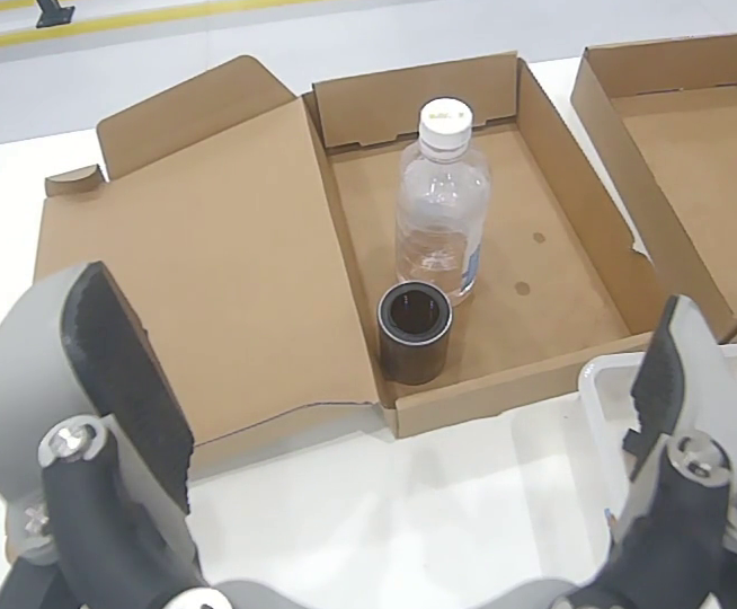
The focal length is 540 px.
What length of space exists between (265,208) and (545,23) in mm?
2027

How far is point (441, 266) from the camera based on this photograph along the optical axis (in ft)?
1.271

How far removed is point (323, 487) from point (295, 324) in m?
0.115

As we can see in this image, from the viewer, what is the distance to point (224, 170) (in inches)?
18.86

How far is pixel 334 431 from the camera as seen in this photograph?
40.3 cm

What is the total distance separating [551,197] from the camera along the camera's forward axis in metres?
0.497

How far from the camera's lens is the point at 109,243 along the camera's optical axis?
482 mm

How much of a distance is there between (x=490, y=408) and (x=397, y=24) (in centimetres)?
204.0

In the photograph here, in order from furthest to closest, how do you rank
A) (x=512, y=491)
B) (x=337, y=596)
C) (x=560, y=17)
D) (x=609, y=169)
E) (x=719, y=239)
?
(x=560, y=17), (x=609, y=169), (x=719, y=239), (x=512, y=491), (x=337, y=596)

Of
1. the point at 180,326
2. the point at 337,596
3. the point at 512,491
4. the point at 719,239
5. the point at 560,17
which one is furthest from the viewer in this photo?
the point at 560,17

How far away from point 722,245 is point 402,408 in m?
0.340

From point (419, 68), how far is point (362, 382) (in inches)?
12.43

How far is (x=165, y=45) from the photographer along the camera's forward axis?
2062mm

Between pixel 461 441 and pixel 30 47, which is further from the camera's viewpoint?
pixel 30 47

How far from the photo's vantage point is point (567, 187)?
0.472m

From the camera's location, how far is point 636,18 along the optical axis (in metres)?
1.994

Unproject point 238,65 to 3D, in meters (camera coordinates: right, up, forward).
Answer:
(-0.116, 0.211, 0.469)

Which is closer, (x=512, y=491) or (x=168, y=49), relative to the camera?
(x=512, y=491)

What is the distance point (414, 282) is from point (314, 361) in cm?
8.7

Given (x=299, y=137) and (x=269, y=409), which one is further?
(x=299, y=137)

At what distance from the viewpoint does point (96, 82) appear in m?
1.969

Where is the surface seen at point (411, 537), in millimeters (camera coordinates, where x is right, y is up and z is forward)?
(29, -154, 365)

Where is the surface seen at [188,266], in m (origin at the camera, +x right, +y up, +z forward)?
(-0.145, 0.030, 0.440)
